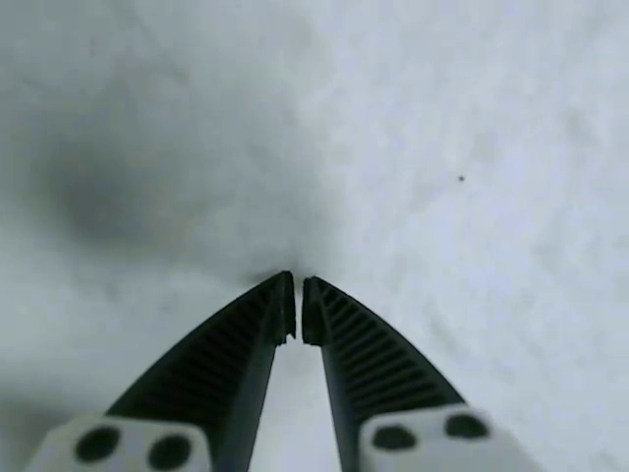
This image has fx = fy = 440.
Pick the nearer of the surface at (469, 86) and the surface at (496, 301).
Answer: the surface at (469, 86)
How much distance separates the camera from the surface at (466, 182)? [inches]
Answer: around 4.2 inches
What's the distance from my viewpoint to the surface at (56, 40)? [inches]
Answer: around 3.8 inches
Any idea how far the surface at (56, 40) is from the surface at (421, 139)? [inches]
Answer: around 3.3 inches
